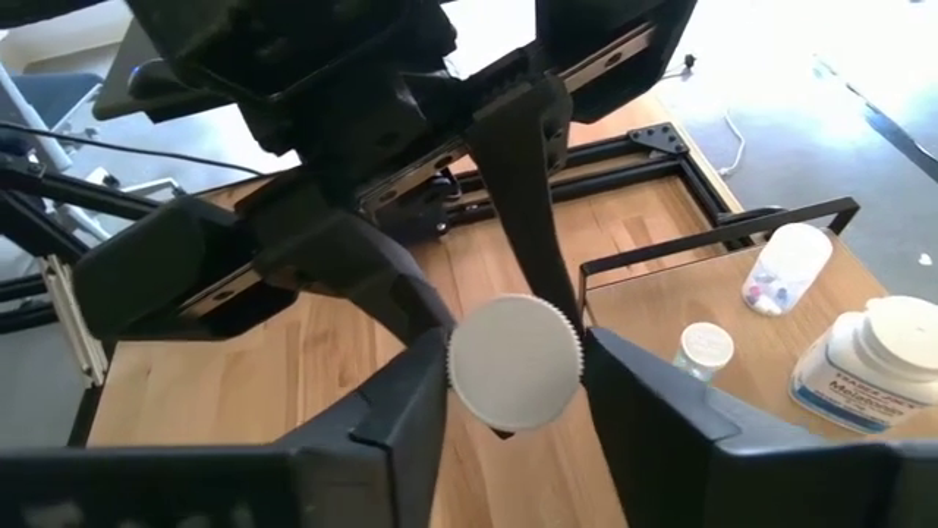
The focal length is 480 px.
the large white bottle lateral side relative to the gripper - Right.
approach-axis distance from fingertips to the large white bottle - 10 cm.
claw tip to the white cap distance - 1 cm.
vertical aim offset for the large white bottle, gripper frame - Down by 6 cm.
